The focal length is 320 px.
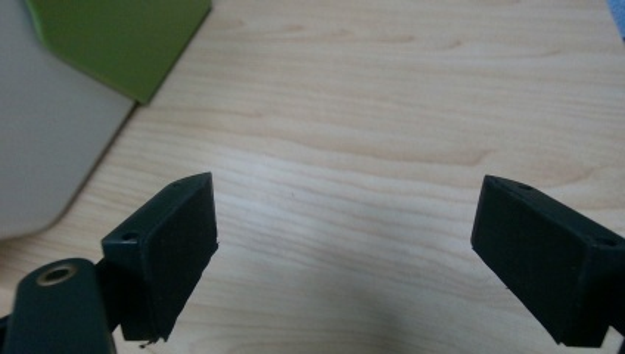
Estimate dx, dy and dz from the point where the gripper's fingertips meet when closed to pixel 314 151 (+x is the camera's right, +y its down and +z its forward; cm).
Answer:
(-0.7, -2.1, 7.1)

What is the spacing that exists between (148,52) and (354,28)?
0.147 m

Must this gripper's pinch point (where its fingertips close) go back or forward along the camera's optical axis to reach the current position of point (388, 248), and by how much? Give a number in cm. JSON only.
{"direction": "forward", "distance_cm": 3.8}

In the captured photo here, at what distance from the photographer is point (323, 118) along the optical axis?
0.644 ft

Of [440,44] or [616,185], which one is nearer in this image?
[616,185]

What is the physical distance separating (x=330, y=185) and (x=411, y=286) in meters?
0.063

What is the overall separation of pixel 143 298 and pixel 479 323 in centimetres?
12.9

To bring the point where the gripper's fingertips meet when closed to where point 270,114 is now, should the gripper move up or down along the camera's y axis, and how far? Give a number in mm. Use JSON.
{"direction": "up", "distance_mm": 46}

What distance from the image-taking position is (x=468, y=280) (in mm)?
141

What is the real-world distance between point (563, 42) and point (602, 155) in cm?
10.0

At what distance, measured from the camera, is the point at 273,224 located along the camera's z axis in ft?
0.525

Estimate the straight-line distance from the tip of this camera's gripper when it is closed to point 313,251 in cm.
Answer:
5.0

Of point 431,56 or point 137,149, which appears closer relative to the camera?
point 137,149

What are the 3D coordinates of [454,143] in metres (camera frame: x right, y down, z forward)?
(0.081, -0.019, 0.181)

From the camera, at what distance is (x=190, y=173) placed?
7.07 inches

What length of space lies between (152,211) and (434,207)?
0.133 m

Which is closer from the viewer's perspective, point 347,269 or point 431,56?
point 347,269

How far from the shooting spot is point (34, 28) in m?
0.138

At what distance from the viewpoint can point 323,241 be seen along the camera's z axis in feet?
0.506

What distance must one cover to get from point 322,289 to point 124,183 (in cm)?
12.4

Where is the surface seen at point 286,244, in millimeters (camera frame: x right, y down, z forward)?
(-12, 32, 154)

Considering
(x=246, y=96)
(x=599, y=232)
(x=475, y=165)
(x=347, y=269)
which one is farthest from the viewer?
(x=246, y=96)

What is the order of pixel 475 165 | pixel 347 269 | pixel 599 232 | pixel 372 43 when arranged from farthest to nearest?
pixel 372 43 > pixel 475 165 > pixel 347 269 > pixel 599 232

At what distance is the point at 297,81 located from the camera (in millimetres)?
216

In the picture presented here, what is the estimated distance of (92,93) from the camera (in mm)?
172

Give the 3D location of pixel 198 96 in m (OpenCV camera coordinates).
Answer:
(-0.076, -0.053, 0.213)

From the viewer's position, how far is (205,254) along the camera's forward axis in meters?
0.084
